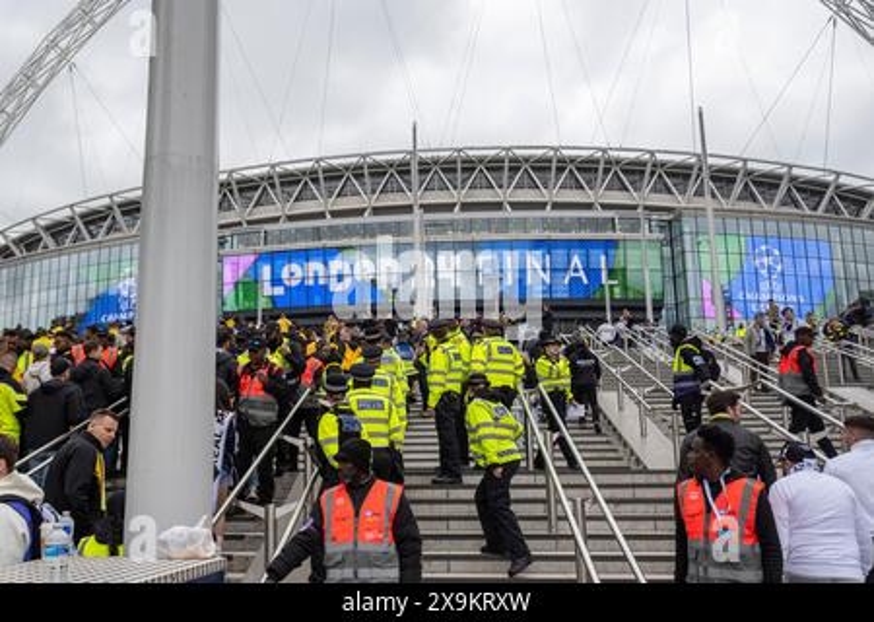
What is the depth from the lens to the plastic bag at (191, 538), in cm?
319.3
